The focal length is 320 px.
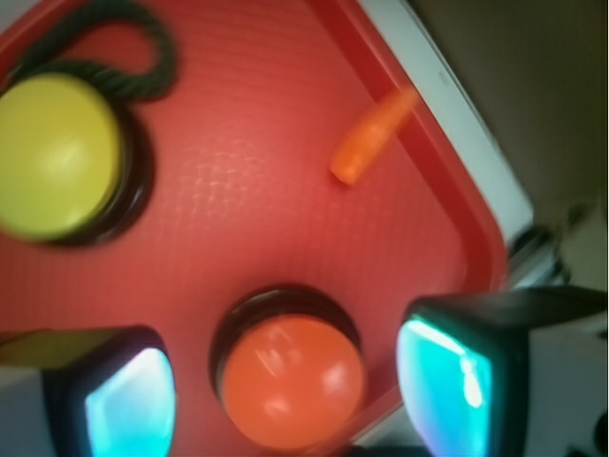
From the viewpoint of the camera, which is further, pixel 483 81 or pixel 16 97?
pixel 483 81

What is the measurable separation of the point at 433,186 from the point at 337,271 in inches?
3.21

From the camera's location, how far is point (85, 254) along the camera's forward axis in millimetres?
170

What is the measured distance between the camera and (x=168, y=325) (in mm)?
177

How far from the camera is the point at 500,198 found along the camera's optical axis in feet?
0.686

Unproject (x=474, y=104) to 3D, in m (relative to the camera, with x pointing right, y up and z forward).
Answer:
(0.124, 0.087, 0.203)

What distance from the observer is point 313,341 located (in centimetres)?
15.3

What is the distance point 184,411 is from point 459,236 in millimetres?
202

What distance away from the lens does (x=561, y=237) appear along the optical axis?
0.200 metres

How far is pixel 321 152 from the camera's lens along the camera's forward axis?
186 millimetres

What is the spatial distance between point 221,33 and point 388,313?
0.644 ft

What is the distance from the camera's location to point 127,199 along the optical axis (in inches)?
6.19

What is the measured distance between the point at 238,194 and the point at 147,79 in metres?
0.080

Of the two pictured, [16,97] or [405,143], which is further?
[405,143]

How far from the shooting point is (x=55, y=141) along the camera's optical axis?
0.441 feet

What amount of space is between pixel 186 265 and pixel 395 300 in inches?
5.05

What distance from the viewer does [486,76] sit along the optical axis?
184 millimetres

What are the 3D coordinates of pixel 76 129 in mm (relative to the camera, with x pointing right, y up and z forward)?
(-96, 47, 136)

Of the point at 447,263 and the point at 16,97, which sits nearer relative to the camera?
the point at 16,97

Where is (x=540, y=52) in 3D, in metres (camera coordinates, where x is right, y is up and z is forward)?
(0.130, 0.094, 0.147)

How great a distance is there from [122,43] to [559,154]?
26.1cm
